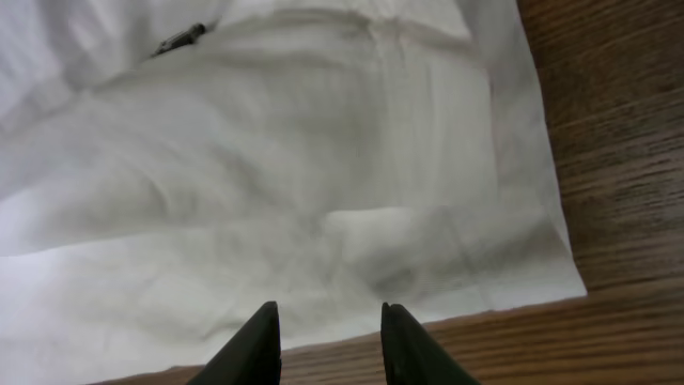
**Question:** For this image, determine the depth of the surface at <460, 289>. (in cm) Reply in plain English.
**Answer:** The depth of the surface at <460, 289> is 12.0 centimetres.

**Question:** For this image, determine the depth of the surface at <203, 109>. (in cm) Reply in plain English.
**Answer:** The depth of the surface at <203, 109> is 11.4 centimetres.

**Question:** For this image, determine the depth of the surface at <88, 245>. (in cm) Reply in plain English.
**Answer:** The depth of the surface at <88, 245> is 15.5 centimetres.

**Question:** For this image, determine the depth of the surface at <46, 183>. (in cm) Reply in plain English.
**Answer:** The depth of the surface at <46, 183> is 14.5 centimetres.

**Question:** For this image, determine the depth of the surface at <592, 30>. (in cm) Reply in plain English.
**Answer:** The depth of the surface at <592, 30> is 8.3 centimetres.

**Question:** For this image, determine the depth of the surface at <391, 274>. (in cm) Reply in plain English.
**Answer:** The depth of the surface at <391, 274> is 12.3 centimetres.

